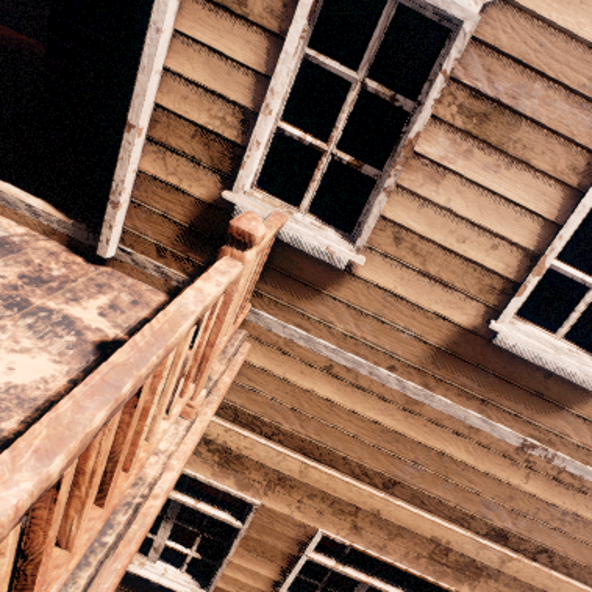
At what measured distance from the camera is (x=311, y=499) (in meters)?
4.23

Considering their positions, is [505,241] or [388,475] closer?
[505,241]

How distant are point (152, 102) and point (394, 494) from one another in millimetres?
3471

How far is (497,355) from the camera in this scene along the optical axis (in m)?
3.57

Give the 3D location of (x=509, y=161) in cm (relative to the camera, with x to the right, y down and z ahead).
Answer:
(131, -79, 319)

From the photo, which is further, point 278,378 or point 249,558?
point 249,558

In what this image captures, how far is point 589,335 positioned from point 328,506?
174 inches

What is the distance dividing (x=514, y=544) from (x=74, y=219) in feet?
14.6

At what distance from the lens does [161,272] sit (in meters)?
3.76

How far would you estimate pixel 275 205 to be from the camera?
3.49 meters

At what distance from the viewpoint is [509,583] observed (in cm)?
421

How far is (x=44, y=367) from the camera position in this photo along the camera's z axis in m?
2.54

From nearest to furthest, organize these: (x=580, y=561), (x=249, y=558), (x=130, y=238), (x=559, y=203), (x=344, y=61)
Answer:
(x=559, y=203) < (x=130, y=238) < (x=580, y=561) < (x=249, y=558) < (x=344, y=61)

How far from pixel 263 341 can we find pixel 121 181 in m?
1.46

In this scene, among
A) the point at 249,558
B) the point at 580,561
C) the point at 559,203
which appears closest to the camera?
the point at 559,203

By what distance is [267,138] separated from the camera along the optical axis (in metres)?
3.40

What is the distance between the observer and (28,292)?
10.1 feet

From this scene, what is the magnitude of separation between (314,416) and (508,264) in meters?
1.82

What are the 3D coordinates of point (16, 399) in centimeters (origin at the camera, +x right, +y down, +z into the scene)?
(-129, 49, 227)

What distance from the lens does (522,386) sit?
142 inches

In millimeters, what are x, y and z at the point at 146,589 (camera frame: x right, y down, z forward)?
(-1617, 3162, 4972)

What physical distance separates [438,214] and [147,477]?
2.39 meters
